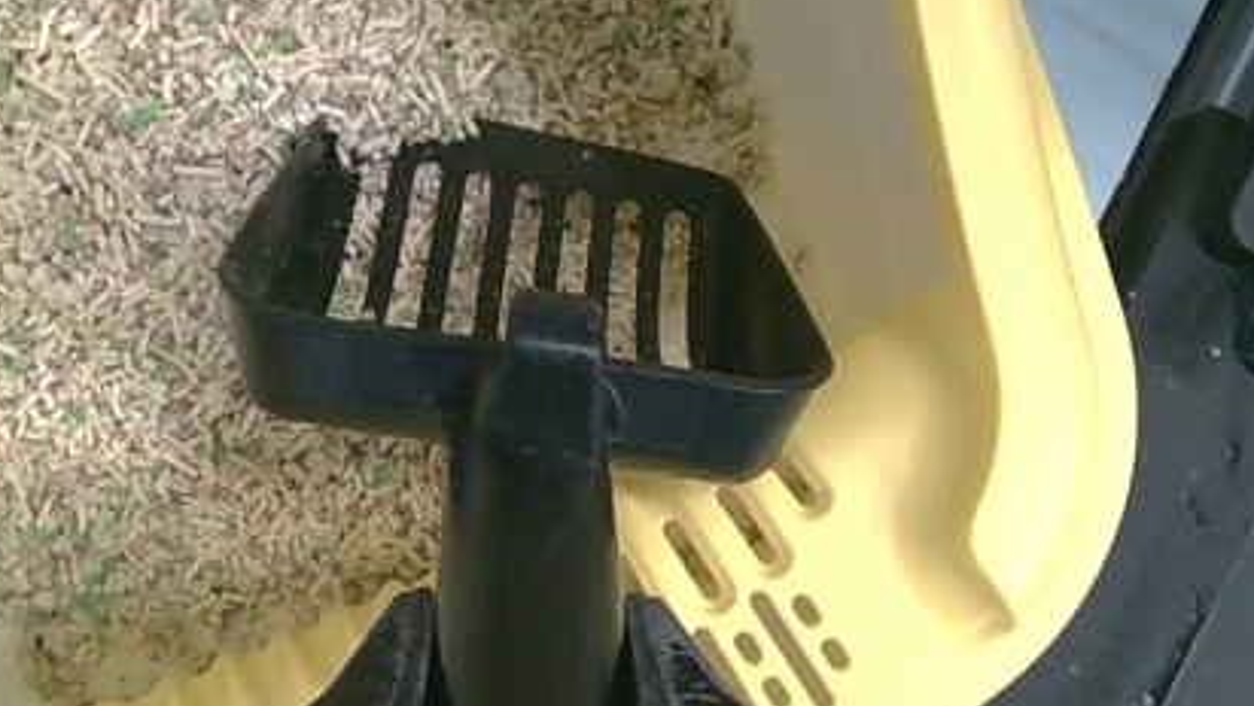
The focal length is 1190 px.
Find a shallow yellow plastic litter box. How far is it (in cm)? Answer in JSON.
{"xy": [926, 187], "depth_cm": 20.5}
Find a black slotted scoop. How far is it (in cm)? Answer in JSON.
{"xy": [412, 363], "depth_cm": 17.8}
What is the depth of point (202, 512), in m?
0.283
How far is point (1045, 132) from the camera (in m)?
0.218
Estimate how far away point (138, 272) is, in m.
0.272
